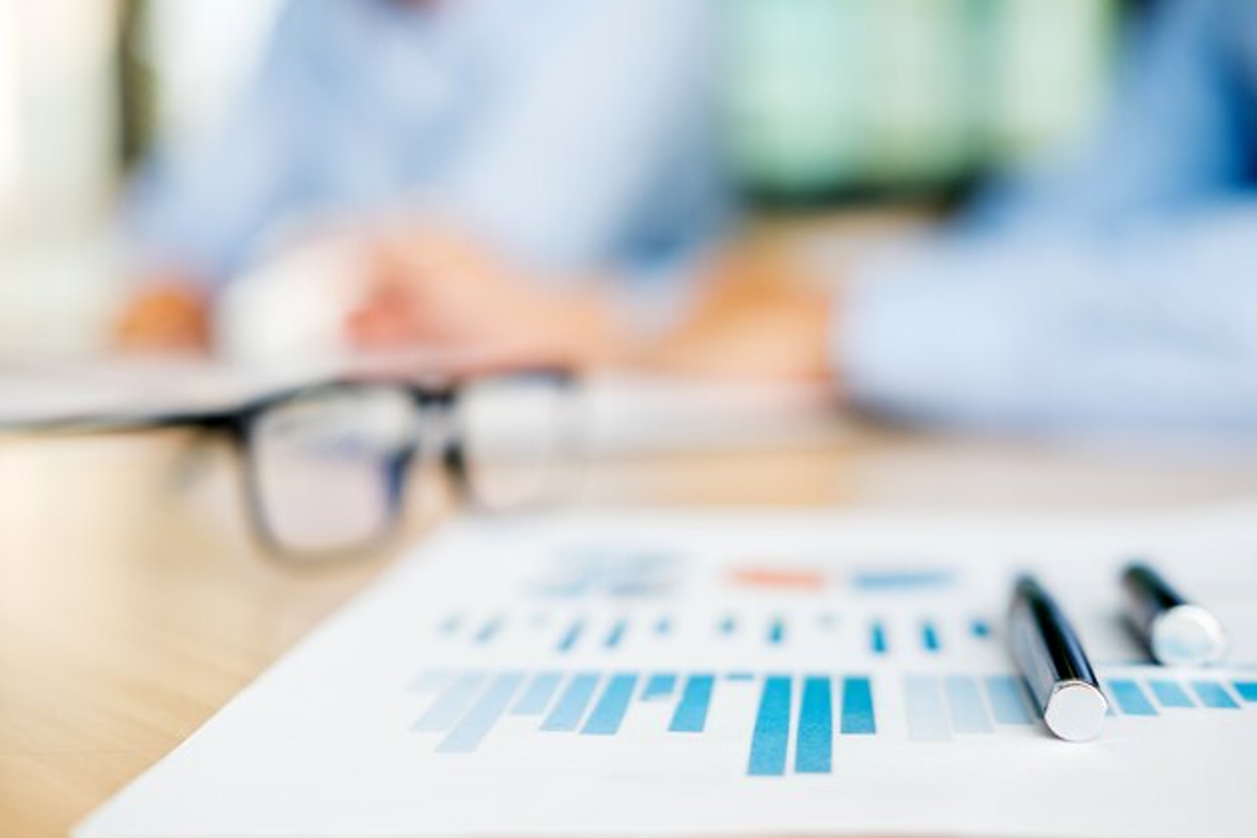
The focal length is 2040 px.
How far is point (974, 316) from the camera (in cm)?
73.8
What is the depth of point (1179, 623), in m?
0.41
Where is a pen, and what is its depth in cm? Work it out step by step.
Location: (1055, 664)
Edge pixels: (1019, 579), (1087, 738)
Size in pixels = √((1087 - 1019)² + (738 - 579)²) = 173 px
True size ≈ 3.2 cm
Depth = focal length × true size / size in pixels = 2040 × 3.2 / 173 = 37.7 cm
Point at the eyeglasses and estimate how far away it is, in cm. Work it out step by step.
Location: (378, 449)
Edge pixels: (25, 429), (579, 433)
Size in pixels = √((579 - 25)² + (433 - 429)²) = 554 px
True size ≈ 17.8 cm
Depth = focal length × true size / size in pixels = 2040 × 17.8 / 554 = 65.5 cm
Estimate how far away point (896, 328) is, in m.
0.75
